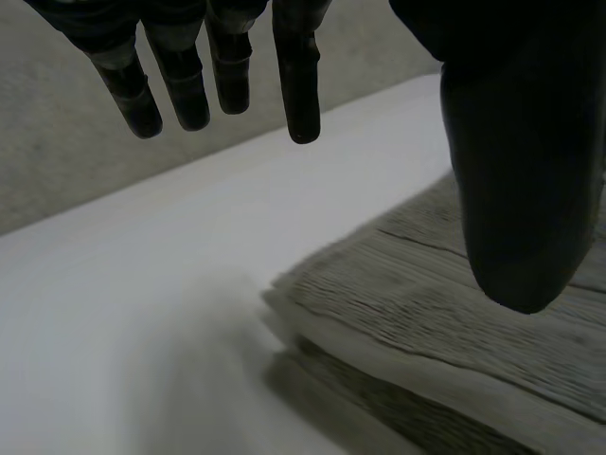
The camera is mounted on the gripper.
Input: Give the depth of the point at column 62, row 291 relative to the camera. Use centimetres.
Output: The depth is 37.0 cm.
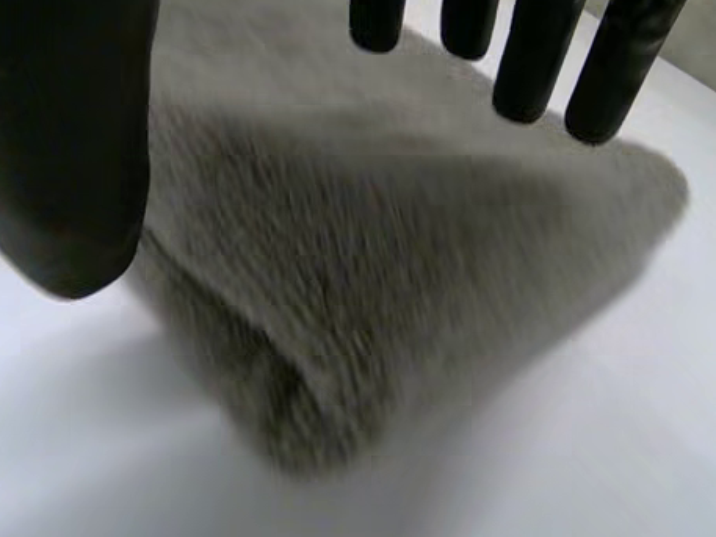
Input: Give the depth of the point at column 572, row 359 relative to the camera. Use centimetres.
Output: The depth is 31.7 cm.
